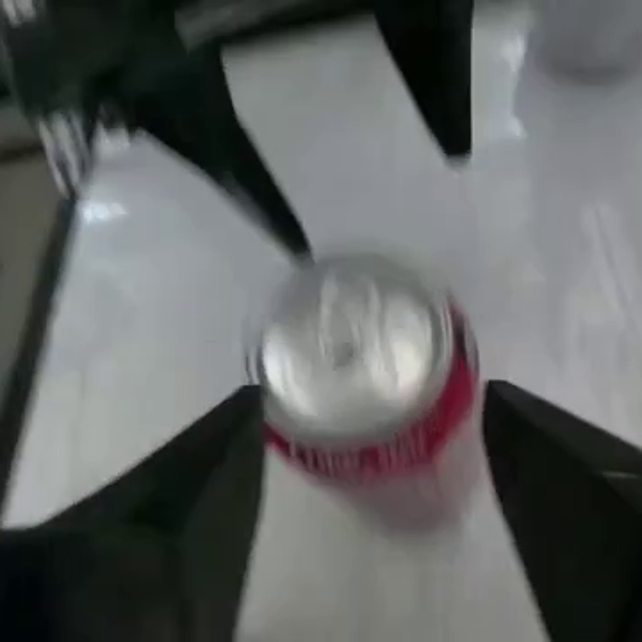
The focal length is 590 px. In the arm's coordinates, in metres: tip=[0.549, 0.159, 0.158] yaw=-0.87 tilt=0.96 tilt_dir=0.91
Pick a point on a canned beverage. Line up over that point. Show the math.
Canned beverage: at (362, 357)
Where the gripper would land: (453, 565)
Offset right in the picture ≈ -0.006 m
Offset up in the picture ≈ 0.027 m
Picture right, in the arm's axes = (cos(yaw), sin(yaw)) = (cos(-0.87), sin(-0.87)) = (0.645, -0.764)
Picture up, in the arm's axes = (-sin(yaw), cos(yaw)) = (0.764, 0.645)
Move = offset right × picture right + offset up × picture up = -0.006 × (0.645, -0.764) + 0.027 × (0.764, 0.645) = (0.017, 0.022) m
New position = tip + move = (0.549, 0.159) + (0.017, 0.022) = (0.566, 0.181) m
Distance to move = √(0.017² + 0.022²) = 0.028 m
Lined up to begin with (within 0.02 m)? 0.028 ≥ 0.02, so no
